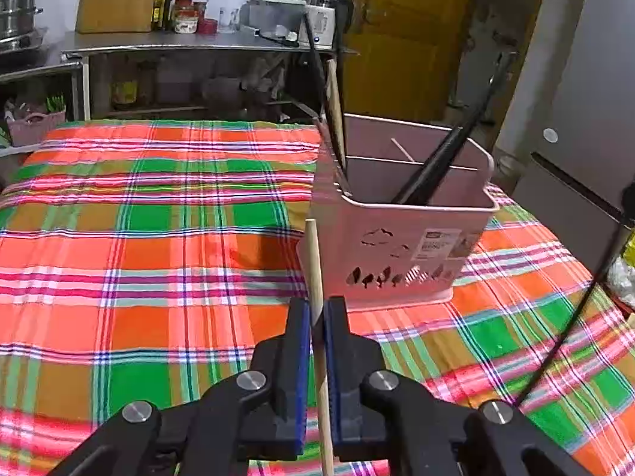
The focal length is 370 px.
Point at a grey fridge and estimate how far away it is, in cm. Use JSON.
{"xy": [622, 73], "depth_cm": 82.8}
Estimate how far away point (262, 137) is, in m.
0.59
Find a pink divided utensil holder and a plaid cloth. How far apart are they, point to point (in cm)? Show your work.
Pink divided utensil holder: at (385, 254), depth ~ 28.8 cm
Plaid cloth: at (135, 259), depth ~ 29.7 cm
Offset in the image plane ~ 21.5 cm
Depth offset = 29.7 - 28.8 = 0.9 cm
Distance = sqrt(offset in the image plane**2 + depth offset**2) = sqrt(21.5**2 + 0.9**2) = 21.5 cm
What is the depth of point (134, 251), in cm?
30.5
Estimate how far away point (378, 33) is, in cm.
163.2
